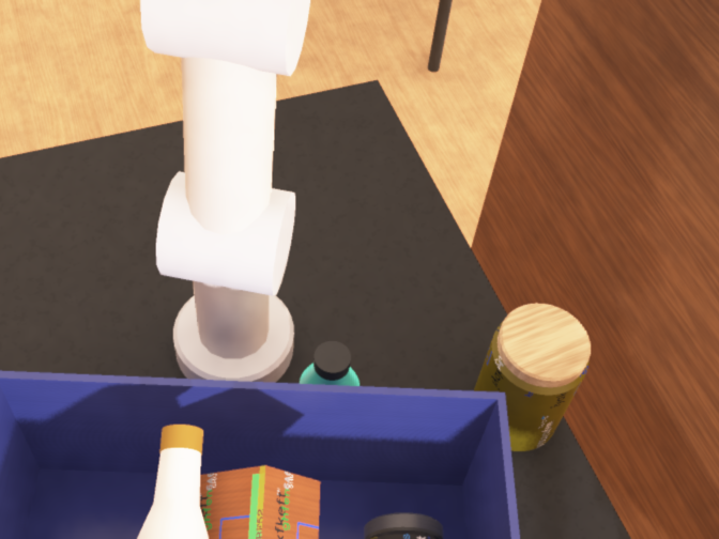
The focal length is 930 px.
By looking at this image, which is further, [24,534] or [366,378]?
[366,378]

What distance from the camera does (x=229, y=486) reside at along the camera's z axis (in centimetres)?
66.9

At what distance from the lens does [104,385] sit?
28.07 inches

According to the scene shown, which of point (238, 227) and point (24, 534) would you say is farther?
point (24, 534)

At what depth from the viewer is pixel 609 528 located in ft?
2.796

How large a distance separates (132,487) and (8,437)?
0.137m

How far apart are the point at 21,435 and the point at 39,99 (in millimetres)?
1376

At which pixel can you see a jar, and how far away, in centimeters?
(535, 370), 78.5 centimeters

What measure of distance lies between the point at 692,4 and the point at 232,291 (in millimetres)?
540

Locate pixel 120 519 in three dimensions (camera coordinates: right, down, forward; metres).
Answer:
(-0.212, 0.221, 0.817)

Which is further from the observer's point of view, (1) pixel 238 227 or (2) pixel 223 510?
(1) pixel 238 227

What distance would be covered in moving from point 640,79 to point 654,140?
0.070 metres

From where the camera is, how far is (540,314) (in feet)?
2.689

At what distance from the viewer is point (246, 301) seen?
814 mm

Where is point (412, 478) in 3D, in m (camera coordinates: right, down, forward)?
(0.048, 0.191, 0.850)

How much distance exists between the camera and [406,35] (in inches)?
86.87

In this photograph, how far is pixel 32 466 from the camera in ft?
2.673

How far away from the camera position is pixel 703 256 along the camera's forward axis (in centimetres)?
101.4
